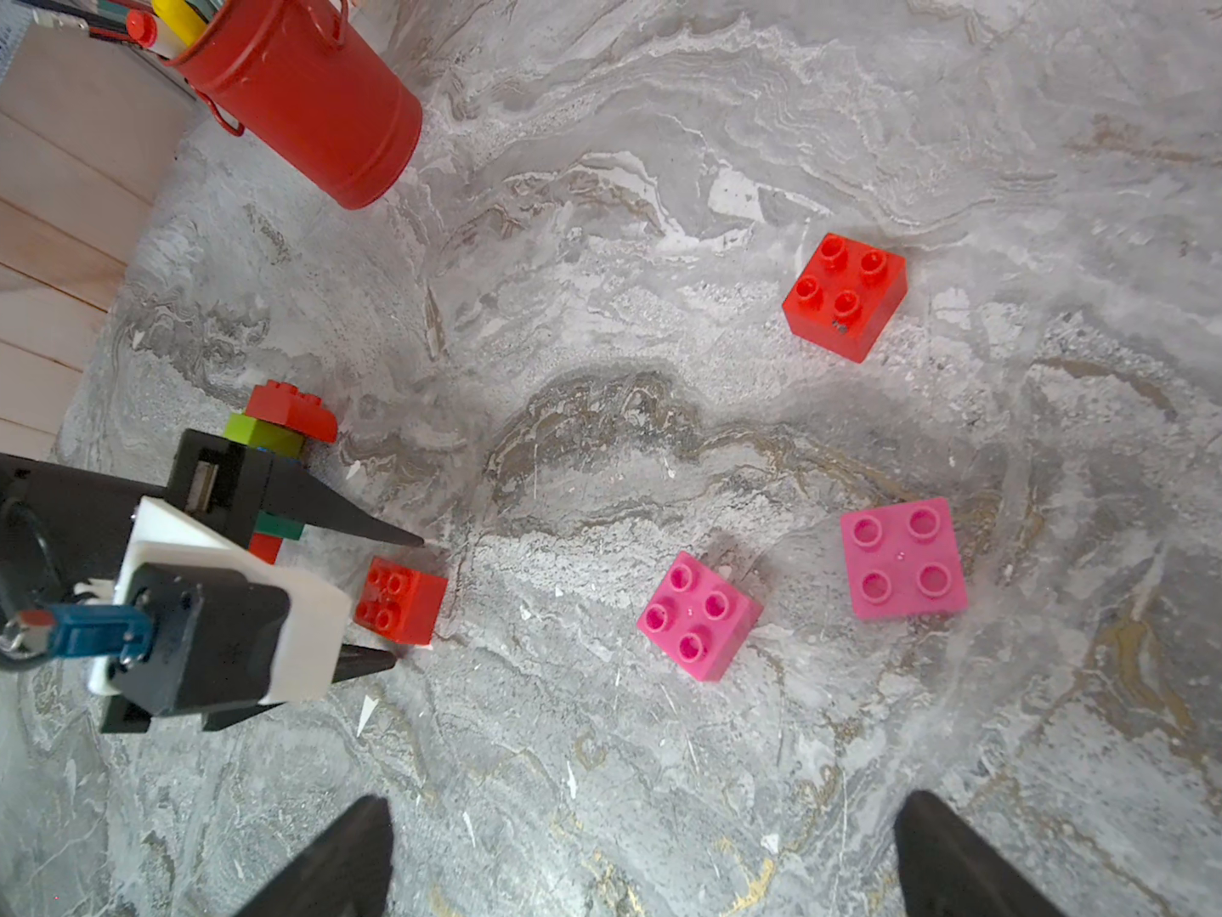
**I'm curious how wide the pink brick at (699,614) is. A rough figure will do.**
0.04 m

